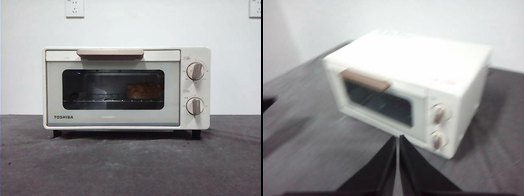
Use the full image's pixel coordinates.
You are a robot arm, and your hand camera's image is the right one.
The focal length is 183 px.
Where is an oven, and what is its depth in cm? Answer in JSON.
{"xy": [414, 86], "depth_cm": 34.9}
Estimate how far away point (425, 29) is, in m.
0.78
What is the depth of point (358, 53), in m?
0.47
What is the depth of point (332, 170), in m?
0.44
